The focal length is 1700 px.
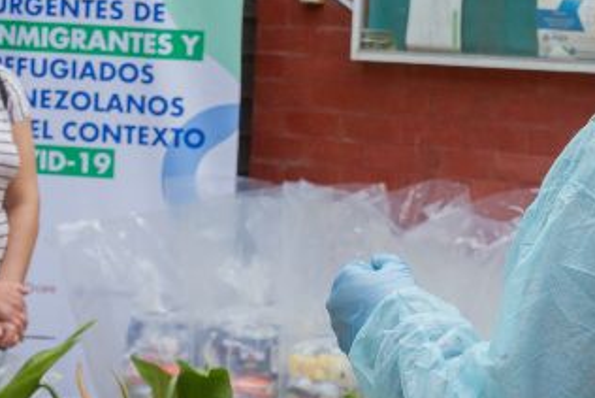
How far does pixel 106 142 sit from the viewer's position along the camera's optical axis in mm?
6465

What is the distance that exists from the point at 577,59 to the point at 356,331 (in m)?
4.43

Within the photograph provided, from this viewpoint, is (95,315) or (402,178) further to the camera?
(402,178)

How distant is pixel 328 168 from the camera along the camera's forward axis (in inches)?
269

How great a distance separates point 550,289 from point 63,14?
4.97m

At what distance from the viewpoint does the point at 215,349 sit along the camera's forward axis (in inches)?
221

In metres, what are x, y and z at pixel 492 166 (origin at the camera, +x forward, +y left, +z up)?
(6.51, -0.75, 0.12)

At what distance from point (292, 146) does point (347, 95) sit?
33cm

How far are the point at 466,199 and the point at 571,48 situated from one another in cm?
76

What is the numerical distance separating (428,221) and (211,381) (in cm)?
251

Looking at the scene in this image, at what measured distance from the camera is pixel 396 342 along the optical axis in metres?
1.90

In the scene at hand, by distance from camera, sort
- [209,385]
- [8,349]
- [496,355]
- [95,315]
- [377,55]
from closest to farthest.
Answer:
1. [496,355]
2. [209,385]
3. [8,349]
4. [95,315]
5. [377,55]

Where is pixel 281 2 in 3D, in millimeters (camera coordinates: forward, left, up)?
(6853, 65, 789)

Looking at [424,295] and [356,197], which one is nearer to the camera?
[424,295]

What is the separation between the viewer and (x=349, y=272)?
2040 millimetres

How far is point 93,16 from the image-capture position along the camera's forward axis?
6452mm

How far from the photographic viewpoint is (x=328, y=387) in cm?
544

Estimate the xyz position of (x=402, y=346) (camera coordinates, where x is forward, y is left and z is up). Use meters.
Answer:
(1.89, -0.12, -0.16)

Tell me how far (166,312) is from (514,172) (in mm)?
1573

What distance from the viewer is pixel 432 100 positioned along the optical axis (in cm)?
660

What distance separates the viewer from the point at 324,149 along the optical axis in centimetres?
682

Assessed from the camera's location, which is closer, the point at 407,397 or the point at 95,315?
the point at 407,397

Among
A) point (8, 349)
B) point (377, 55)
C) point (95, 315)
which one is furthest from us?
point (377, 55)
